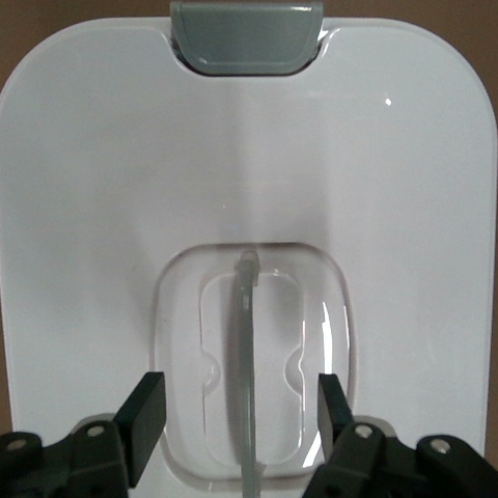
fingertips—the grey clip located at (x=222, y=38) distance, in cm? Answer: I estimate 15.4cm.
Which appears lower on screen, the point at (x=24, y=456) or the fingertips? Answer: In the photo, the point at (x=24, y=456) appears lower than the fingertips.
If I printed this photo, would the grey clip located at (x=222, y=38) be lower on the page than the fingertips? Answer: No.
